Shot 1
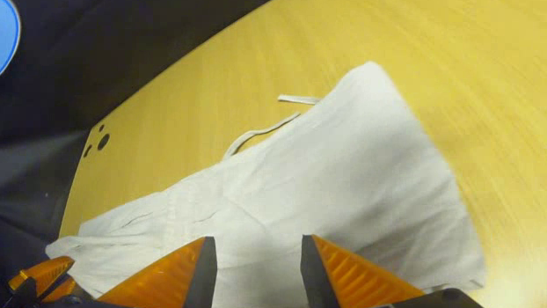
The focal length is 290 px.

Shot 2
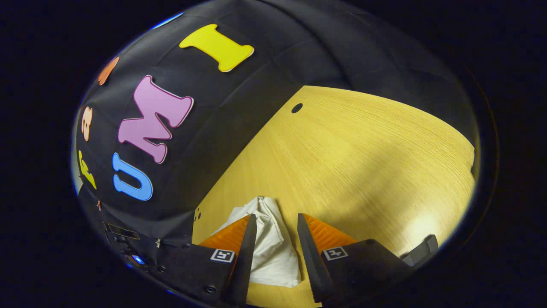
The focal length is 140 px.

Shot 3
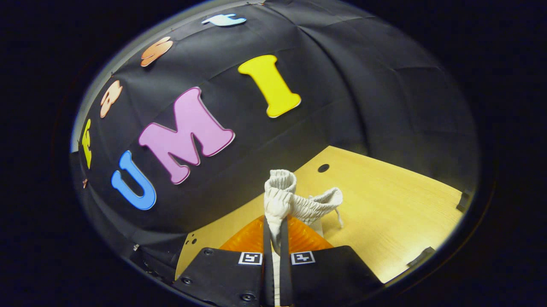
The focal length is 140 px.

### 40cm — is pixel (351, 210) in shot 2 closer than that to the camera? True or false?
true

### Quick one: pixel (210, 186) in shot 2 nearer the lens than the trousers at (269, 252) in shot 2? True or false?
false

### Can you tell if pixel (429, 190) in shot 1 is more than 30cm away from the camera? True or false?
false

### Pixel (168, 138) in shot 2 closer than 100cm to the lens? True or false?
true

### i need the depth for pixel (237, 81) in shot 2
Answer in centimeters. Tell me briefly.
Depth: 43.8cm.

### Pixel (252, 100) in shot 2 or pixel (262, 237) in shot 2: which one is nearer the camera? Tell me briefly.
Pixel (262, 237) in shot 2 is nearer the lens.

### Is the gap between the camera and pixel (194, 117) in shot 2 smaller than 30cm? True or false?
false

